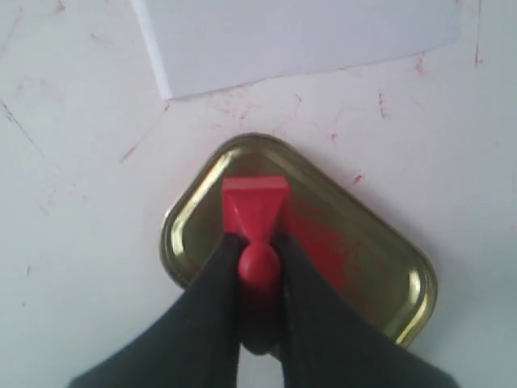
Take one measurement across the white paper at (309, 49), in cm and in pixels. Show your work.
Physical size ≈ 13.9 cm
Edges: (148, 49), (429, 49)
Apparent size = 429 - 148 = 281 px
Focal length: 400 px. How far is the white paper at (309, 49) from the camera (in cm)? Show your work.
Distance = focal length * physical size / apparent size = 400 * 13.9 / 281 = 19.8 cm
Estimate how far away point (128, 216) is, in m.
0.197
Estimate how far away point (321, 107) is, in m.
0.199
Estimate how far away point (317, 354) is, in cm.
6.4
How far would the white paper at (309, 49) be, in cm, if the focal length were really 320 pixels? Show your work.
Distance = focal length * physical size / apparent size = 320 * 13.9 / 281 = 15.8 cm
